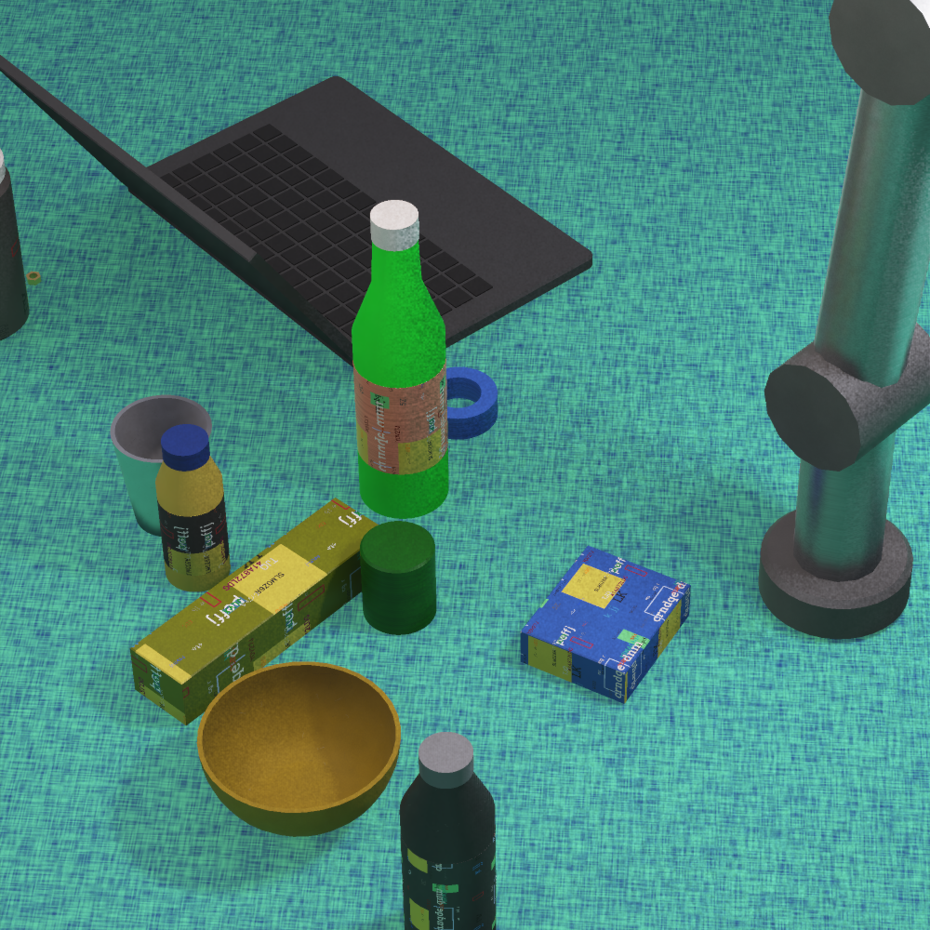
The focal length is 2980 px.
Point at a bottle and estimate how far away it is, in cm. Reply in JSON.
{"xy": [448, 841], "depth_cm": 163.0}
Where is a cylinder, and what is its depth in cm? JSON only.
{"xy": [398, 577], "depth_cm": 186.3}
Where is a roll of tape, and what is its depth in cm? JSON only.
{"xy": [475, 413], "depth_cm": 202.7}
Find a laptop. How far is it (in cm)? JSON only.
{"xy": [323, 202], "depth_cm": 221.3}
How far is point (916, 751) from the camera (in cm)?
182.1
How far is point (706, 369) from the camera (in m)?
2.087
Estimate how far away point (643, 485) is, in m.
2.000
